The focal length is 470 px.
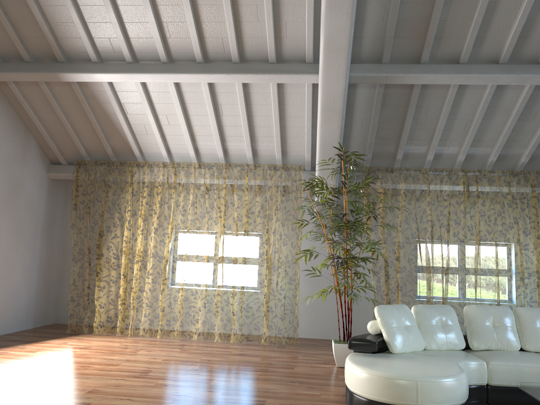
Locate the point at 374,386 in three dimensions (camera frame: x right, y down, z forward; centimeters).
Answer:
(75, 132, 337)

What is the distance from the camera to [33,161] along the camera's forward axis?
6.97 m

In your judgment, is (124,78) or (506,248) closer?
(124,78)

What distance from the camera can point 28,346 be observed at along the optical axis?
565 centimetres

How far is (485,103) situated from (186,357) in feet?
15.3

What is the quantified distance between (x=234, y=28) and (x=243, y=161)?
7.73ft

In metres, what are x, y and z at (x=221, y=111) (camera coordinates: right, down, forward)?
(-0.65, -1.22, 6.22)

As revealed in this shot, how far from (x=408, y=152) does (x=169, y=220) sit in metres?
10.5

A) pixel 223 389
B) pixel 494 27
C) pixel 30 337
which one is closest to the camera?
pixel 223 389

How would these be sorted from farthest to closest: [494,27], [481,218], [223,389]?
[481,218], [494,27], [223,389]

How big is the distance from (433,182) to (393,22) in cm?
772

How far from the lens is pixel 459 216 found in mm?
11747

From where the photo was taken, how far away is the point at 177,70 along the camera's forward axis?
5.43 m

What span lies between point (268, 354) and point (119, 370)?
1.89m

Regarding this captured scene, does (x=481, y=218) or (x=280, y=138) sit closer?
(x=280, y=138)

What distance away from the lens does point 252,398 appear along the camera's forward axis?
388 centimetres

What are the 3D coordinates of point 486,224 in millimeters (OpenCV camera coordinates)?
(5318, 551, 11489)

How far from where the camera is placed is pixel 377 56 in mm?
5302

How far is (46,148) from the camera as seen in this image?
7.19 m

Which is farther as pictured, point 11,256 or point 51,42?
point 11,256

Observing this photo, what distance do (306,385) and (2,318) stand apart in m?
4.46

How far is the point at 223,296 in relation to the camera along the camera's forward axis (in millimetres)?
14088

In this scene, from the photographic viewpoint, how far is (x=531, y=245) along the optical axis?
1106cm
